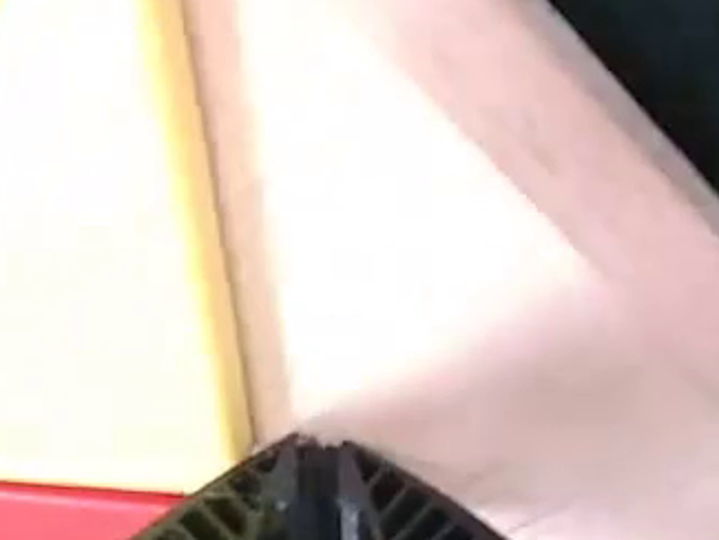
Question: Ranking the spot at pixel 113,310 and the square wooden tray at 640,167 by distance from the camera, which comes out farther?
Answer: spot at pixel 113,310

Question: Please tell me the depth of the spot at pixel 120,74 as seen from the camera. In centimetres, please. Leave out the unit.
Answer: 9.4

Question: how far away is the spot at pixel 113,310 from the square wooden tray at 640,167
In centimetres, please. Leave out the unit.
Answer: 5.8

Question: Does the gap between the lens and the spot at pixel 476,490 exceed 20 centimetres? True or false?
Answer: false

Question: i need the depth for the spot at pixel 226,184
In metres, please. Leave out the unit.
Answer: 0.104

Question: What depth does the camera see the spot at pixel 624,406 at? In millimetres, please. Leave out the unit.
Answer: 114

